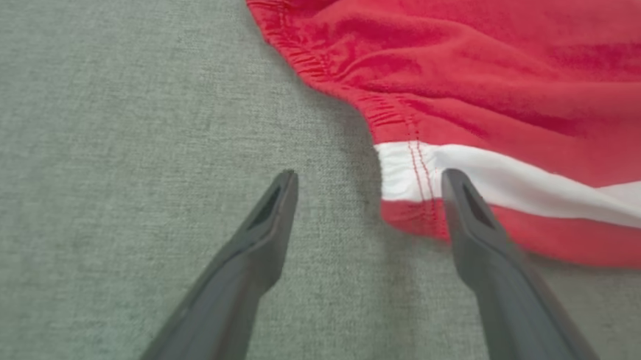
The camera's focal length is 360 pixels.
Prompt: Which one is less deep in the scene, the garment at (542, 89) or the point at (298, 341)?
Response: the point at (298, 341)

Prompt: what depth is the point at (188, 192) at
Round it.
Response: 14 cm

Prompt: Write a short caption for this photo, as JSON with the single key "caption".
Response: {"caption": "A gripper's two dark fingers reach towards a red garment with a white stripe"}

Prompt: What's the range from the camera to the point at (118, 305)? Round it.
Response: 12 cm

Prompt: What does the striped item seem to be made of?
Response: It seems to be made of soft fabric.

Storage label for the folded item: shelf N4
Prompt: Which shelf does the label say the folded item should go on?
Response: The label says it should go on shelf N4.

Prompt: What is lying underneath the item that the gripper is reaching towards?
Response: A plain grey-green woven surface is underneath it.

